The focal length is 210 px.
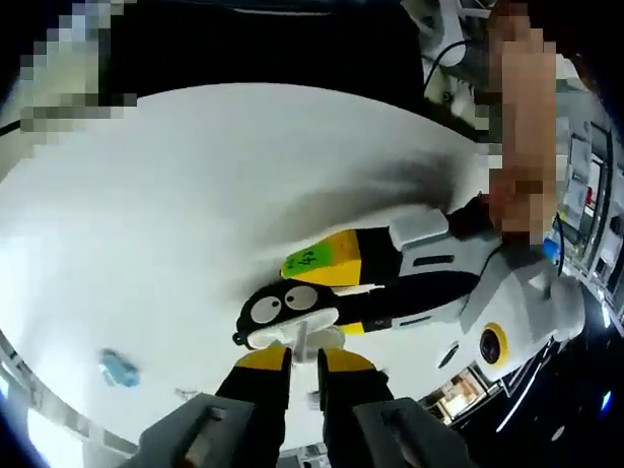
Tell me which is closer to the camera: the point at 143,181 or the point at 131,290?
the point at 143,181

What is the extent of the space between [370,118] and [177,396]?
0.390 meters

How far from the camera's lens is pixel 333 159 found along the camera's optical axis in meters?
0.129

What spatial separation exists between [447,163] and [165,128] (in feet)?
0.706

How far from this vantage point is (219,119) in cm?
9.8

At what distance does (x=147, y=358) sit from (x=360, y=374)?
228 mm

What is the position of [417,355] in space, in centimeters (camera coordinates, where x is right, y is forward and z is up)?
(21.3, 34.0, -23.9)

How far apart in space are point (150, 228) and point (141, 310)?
79 mm

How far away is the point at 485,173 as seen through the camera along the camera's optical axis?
0.181m

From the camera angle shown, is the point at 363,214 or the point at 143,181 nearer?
the point at 143,181

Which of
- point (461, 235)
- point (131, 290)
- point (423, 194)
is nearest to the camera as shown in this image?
point (461, 235)

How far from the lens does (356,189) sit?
0.143 m

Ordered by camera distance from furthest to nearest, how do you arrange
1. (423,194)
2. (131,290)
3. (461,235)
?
(423,194) > (131,290) > (461,235)

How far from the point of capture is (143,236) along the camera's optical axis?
109 millimetres

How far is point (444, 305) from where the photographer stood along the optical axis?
0.125 metres

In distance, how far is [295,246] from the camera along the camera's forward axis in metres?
0.148

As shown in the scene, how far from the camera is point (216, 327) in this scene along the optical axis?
158 mm

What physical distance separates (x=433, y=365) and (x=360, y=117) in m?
0.628

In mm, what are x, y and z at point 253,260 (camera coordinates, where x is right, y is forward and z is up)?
(-40, 142, -18)

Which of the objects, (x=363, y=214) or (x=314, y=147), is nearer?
(x=314, y=147)

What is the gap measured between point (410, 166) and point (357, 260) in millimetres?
96

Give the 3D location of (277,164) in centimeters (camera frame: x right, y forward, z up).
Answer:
(-2.0, 12.1, 4.1)

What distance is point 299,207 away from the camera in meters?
0.137
